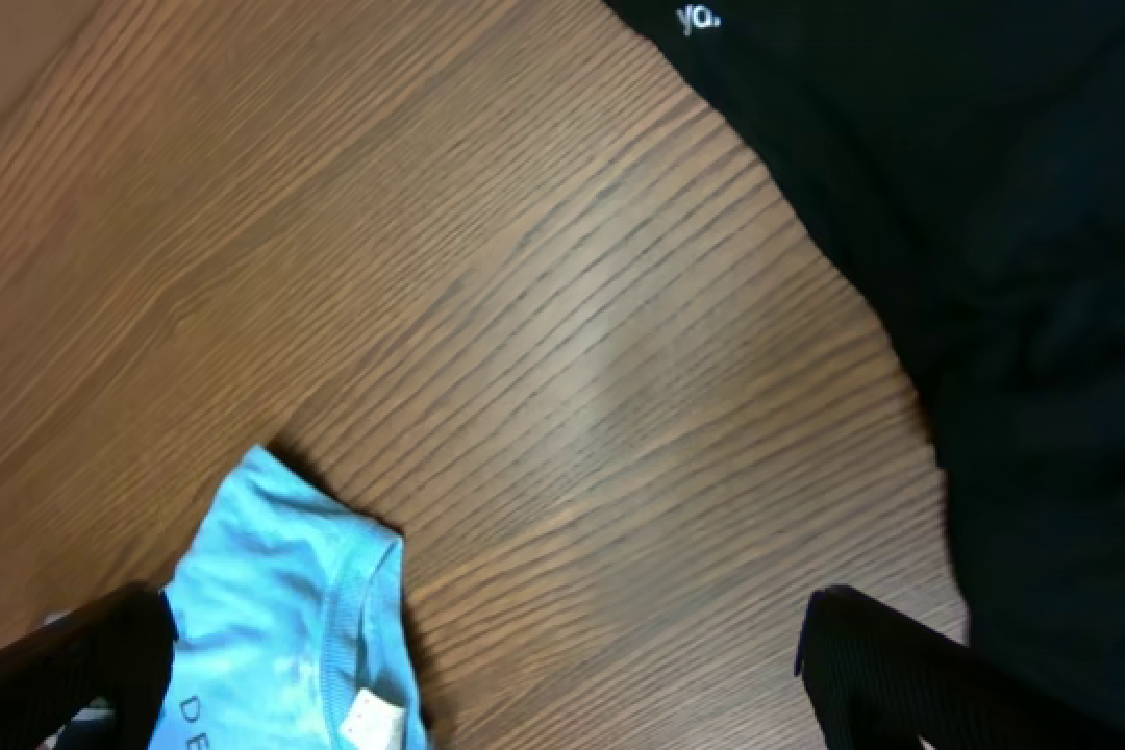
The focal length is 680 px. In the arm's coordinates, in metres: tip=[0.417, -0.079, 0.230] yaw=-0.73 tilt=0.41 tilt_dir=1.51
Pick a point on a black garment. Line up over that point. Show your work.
Black garment: at (946, 121)
Spot straight below the gripper: (617, 392)
Offset right in the picture ≈ 0.124 m
Offset up in the picture ≈ 0.114 m
Picture right, in the arm's axes = (cos(yaw), sin(yaw)) = (cos(-0.73), sin(-0.73)) = (0.745, -0.667)
Picture up, in the arm's axes = (-sin(yaw), cos(yaw)) = (0.667, 0.745)
Move = offset right × picture right + offset up × picture up = 0.124 × (0.745, -0.667) + 0.114 × (0.667, 0.745) = (0.168, 0.002) m
New position = tip + move = (0.417, -0.079) + (0.168, 0.002) = (0.585, -0.077) m
Distance to move = √(0.168² + 0.002²) = 0.168 m
Lined up already (within 0.02 m)? 0.168 ≥ 0.02, so no
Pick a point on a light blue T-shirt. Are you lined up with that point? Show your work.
Light blue T-shirt: at (280, 592)
Spot straight below the gripper: (617, 392)
Offset right in the picture ≈ -0.170 m
Offset up in the picture ≈ -0.111 m
Picture right, in the arm's axes = (cos(yaw), sin(yaw)) = (cos(-0.73), sin(-0.73)) = (0.745, -0.667)
Picture up, in the arm's axes = (-sin(yaw), cos(yaw)) = (0.667, 0.745)
Move = offset right × picture right + offset up × picture up = -0.170 × (0.745, -0.667) + (-0.111) × (0.667, 0.745) = (-0.201, 0.031) m
New position = tip + move = (0.417, -0.079) + (-0.201, 0.031) = (0.216, -0.048) m
Distance to move = √((-0.201)² + 0.031²) = 0.203 m
Lined up (within 0.02 m)? 0.203 ≥ 0.02, so no
